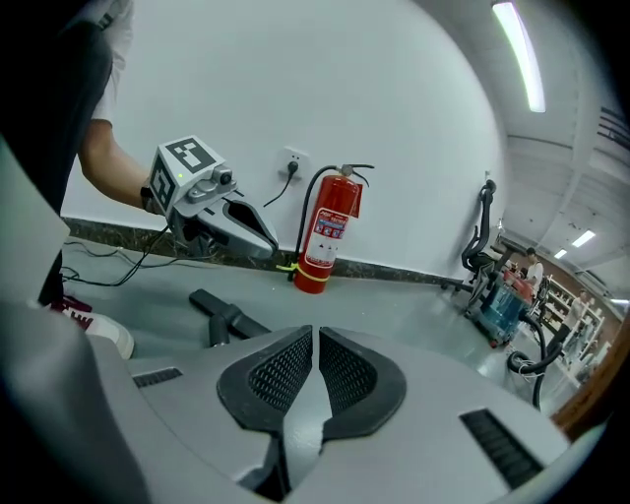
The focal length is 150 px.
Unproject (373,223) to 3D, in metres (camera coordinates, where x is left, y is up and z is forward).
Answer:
(-0.272, 0.140, 0.685)

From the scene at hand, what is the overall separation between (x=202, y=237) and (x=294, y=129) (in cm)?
47.0

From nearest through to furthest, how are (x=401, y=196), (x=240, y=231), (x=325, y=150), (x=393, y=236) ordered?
(x=240, y=231)
(x=325, y=150)
(x=401, y=196)
(x=393, y=236)

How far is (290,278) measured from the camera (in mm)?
583

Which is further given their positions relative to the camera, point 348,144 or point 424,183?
point 424,183

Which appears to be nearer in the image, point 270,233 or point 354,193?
point 270,233

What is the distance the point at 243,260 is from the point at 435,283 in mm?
1666

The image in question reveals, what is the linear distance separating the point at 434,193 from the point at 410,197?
24.2 cm

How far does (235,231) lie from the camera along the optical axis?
167mm

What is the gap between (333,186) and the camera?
1.434 ft

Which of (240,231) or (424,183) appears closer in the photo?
(240,231)

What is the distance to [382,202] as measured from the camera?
2.131 feet

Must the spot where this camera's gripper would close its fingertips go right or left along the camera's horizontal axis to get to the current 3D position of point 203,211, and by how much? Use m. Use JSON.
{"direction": "left", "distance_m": 0.132}

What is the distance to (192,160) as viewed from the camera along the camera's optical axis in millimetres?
134

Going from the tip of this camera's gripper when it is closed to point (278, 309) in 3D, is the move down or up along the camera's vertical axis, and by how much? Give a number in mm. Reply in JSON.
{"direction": "down", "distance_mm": 119}

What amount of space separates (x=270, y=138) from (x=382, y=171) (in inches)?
18.85

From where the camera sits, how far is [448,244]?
105.4 cm

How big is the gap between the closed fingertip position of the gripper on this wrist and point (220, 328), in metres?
0.264

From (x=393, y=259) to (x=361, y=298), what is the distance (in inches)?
15.01

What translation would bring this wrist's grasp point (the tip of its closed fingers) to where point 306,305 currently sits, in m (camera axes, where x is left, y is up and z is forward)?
(0.029, -0.127, 0.380)

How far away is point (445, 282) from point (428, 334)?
112.9 centimetres

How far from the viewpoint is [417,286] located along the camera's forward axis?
1026 millimetres

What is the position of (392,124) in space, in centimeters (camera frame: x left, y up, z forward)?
(-33.2, 57.0, 49.3)

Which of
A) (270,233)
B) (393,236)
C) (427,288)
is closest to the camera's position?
(270,233)

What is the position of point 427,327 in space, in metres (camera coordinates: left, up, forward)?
(-0.524, -0.354, 0.565)

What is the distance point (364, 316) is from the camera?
52.7cm

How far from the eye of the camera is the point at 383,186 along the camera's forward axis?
2.015ft
